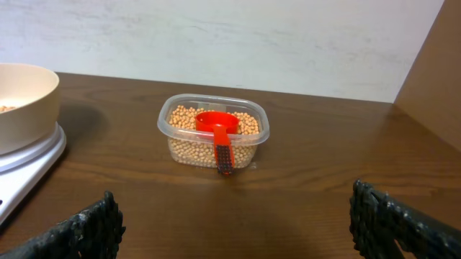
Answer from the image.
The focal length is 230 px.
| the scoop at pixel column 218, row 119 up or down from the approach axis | down |
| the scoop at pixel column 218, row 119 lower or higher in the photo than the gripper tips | higher |
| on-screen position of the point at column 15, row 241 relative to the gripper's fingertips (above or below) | below |
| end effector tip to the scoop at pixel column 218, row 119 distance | 27.7 cm |
